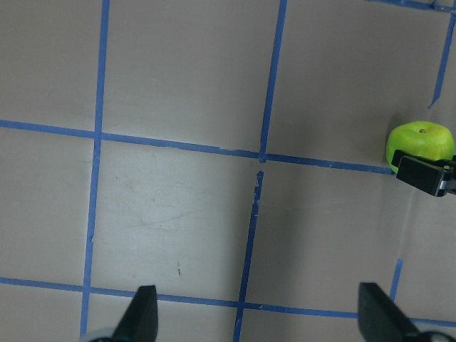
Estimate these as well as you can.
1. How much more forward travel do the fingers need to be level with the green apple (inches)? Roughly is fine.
11 inches.
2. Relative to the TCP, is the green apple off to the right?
Yep.
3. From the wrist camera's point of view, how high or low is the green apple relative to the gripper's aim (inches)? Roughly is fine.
Up by 3 inches.
